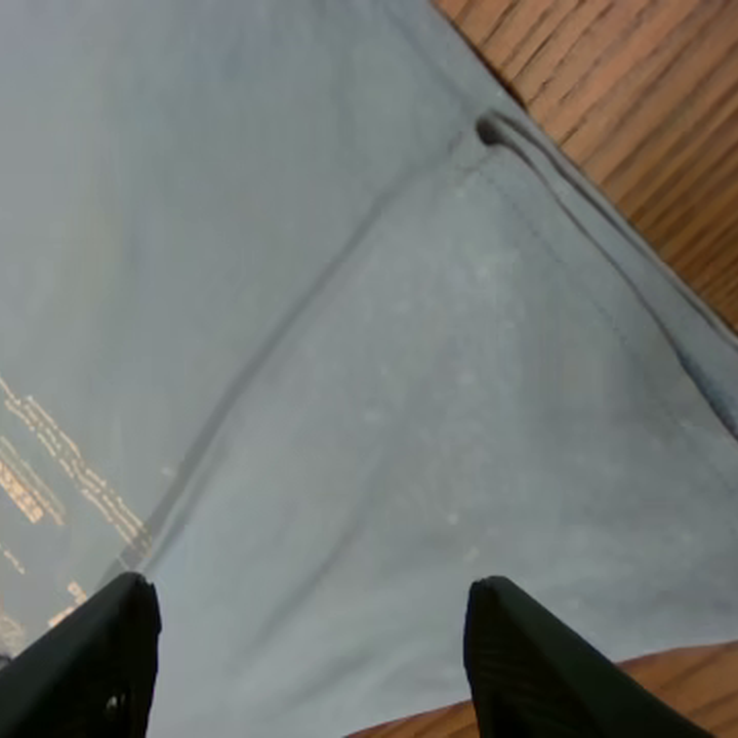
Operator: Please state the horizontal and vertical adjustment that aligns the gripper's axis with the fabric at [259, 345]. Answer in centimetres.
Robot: It's 1.9 cm left and 2.1 cm down in the gripper's frame.
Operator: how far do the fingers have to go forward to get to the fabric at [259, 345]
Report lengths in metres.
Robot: 0.147 m from the fingertips.
